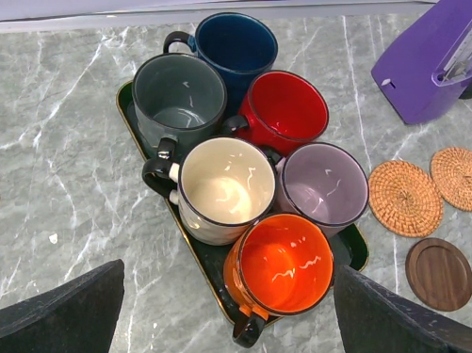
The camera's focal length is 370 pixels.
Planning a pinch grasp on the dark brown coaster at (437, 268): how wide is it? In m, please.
0.091 meters
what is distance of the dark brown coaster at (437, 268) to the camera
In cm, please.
44.3 centimeters
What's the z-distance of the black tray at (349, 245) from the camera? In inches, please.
16.9 inches
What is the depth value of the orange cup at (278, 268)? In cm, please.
39.2 centimeters
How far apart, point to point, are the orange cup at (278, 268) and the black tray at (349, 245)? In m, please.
0.097 meters
